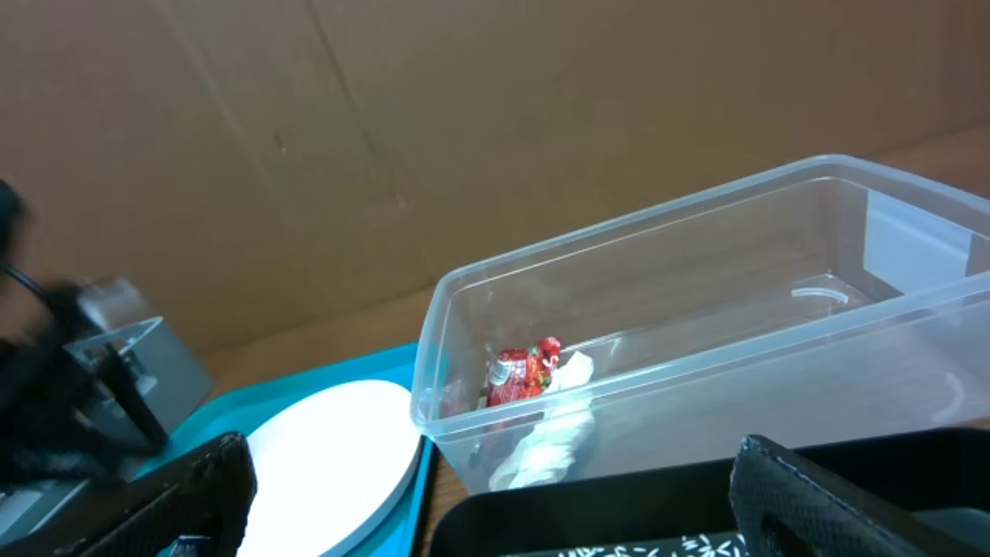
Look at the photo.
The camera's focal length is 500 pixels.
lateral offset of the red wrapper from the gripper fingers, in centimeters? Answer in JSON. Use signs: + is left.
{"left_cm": -2.2}

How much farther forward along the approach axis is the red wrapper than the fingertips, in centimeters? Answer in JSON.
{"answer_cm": 25.7}

